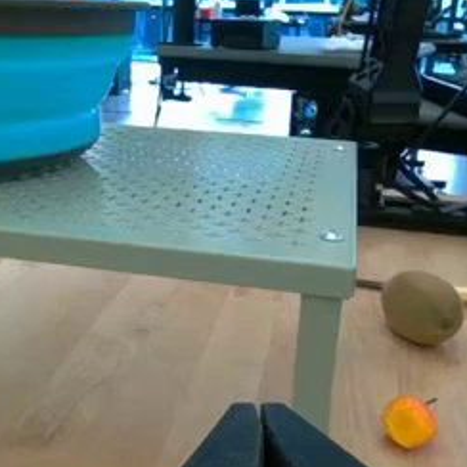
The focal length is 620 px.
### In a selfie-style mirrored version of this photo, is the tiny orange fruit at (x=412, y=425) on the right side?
no

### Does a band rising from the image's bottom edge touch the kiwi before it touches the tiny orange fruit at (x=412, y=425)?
no

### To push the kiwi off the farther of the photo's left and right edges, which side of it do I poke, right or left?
right

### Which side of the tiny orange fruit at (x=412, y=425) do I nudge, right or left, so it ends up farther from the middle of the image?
left

